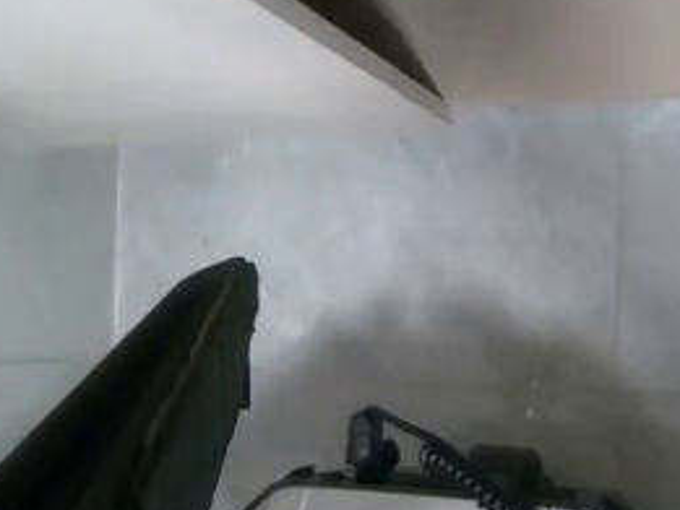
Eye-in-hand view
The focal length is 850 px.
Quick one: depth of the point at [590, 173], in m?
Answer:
Roughly 0.784 metres.
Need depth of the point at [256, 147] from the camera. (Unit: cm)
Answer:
Approximately 95.8 centimetres.
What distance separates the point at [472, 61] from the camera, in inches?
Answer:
Roughly 27.8 inches from the viewpoint.
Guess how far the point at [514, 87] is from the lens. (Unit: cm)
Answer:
Close to 69.4 centimetres.
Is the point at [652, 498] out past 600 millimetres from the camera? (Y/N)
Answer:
Y.
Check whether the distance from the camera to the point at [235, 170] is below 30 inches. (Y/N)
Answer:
N.
